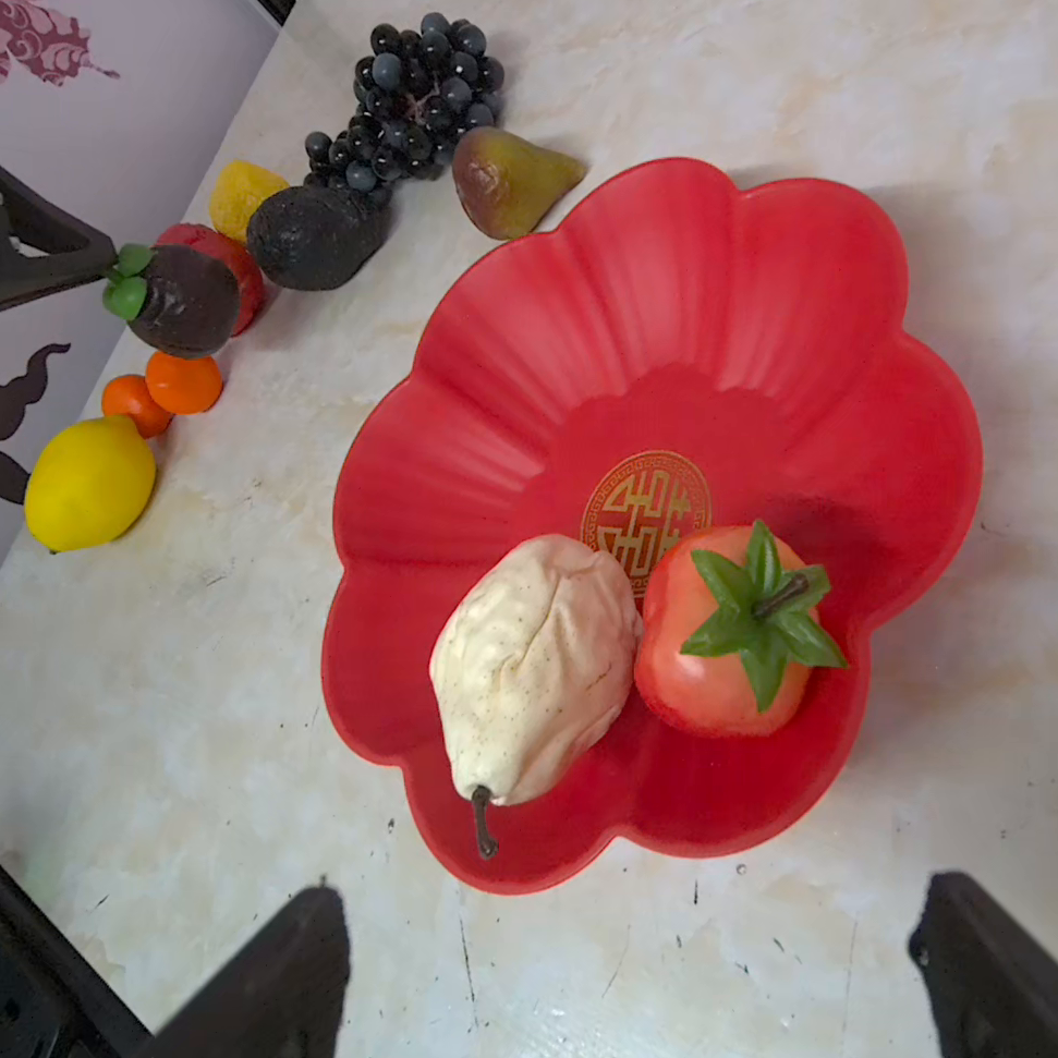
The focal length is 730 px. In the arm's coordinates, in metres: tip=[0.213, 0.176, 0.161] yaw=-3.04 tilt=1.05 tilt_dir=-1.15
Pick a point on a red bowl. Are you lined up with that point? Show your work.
Red bowl: pixel (632, 254)
Spot straight below the gripper: (889, 936)
Error right in the image: about -0.060 m
Error up in the image: about 0.239 m
Image right, in the arm's axes = (cos(yaw), sin(yaw)) = (cos(-3.04), sin(-3.04)) = (-0.995, -0.101)
Image up, in the arm's axes = (-sin(yaw), cos(yaw)) = (0.101, -0.995)
Move = error right * image right + error up * image up = -0.060 * (-0.995, -0.101) + 0.239 * (0.101, -0.995) = (0.084, -0.232) m
Target = tip + move = (0.213, 0.176) + (0.084, -0.232) = (0.297, -0.056) m
Length of the move = sqrt(0.084^2 + (-0.232)^2) = 0.247 m
Lined up (within 0.02 m)? 0.247 >= 0.02, so no
